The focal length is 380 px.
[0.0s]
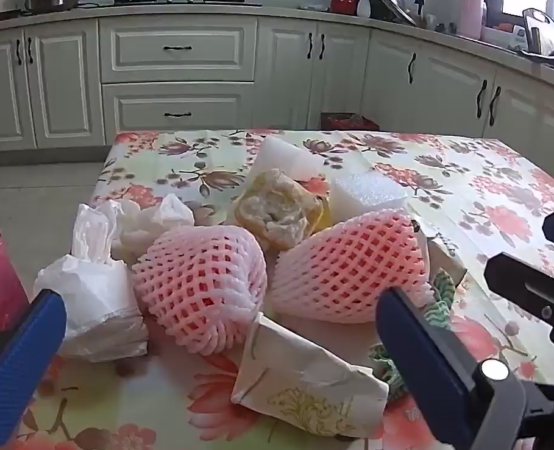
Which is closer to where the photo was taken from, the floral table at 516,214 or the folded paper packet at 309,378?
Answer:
the folded paper packet
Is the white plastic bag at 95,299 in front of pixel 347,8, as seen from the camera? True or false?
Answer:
true
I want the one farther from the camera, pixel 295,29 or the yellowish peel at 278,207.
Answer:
pixel 295,29
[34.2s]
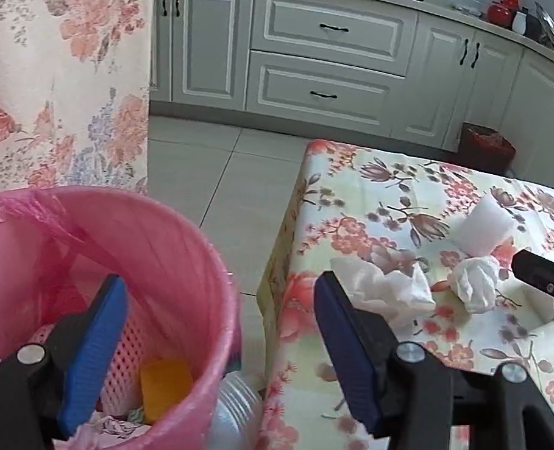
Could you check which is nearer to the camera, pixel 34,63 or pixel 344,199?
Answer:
pixel 34,63
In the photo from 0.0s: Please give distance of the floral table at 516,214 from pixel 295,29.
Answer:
about 1.480 m
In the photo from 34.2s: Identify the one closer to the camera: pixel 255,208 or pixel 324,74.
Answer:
pixel 255,208
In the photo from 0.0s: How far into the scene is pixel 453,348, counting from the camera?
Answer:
about 0.084 m
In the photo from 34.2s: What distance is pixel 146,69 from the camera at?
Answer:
about 0.559 m
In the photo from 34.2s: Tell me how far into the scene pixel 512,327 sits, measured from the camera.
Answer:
about 0.325 m
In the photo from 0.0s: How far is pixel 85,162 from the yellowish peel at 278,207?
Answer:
about 1.754 m
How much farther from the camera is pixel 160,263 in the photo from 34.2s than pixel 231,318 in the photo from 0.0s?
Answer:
0.093 m
